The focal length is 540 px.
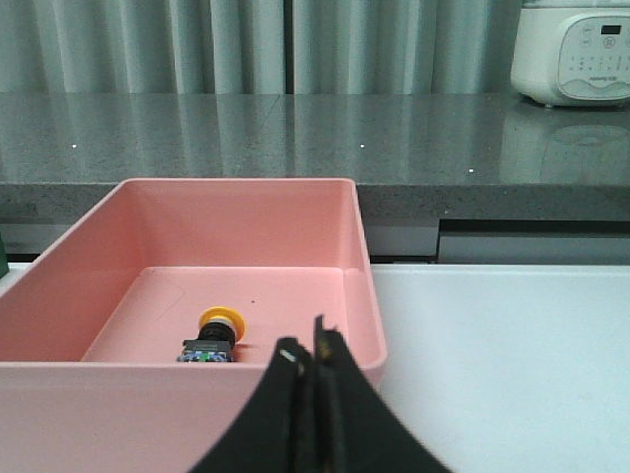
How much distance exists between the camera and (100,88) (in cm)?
119.5

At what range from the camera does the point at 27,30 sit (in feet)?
3.812

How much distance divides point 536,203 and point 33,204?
0.536 m

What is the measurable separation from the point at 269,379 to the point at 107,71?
49.15 inches

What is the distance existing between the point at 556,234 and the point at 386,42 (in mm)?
680

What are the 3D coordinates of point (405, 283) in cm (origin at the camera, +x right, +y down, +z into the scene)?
(9.5, 4.9, 57.6)

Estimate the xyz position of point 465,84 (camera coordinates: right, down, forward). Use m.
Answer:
(0.319, -0.322, 1.165)

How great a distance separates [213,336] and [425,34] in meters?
0.902

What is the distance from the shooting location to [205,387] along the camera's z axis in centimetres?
28.3

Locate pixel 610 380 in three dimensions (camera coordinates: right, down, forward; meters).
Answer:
(0.228, 0.111, 0.434)

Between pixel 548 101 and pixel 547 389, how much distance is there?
2.232 feet

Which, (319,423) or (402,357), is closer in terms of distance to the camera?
(319,423)

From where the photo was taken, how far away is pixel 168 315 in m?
0.507

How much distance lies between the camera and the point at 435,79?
1.185 meters

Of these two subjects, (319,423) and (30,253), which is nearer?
(319,423)

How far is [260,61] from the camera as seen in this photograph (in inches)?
45.08

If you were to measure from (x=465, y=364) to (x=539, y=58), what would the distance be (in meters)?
0.690

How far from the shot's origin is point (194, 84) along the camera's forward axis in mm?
1173

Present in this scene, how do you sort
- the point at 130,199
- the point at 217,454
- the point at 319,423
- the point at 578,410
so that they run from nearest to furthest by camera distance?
1. the point at 217,454
2. the point at 319,423
3. the point at 578,410
4. the point at 130,199

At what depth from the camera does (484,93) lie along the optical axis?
1157mm

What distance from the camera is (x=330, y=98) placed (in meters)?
1.105

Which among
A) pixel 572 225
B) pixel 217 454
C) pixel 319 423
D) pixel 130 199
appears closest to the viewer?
pixel 217 454

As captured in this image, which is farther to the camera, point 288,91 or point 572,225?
point 288,91
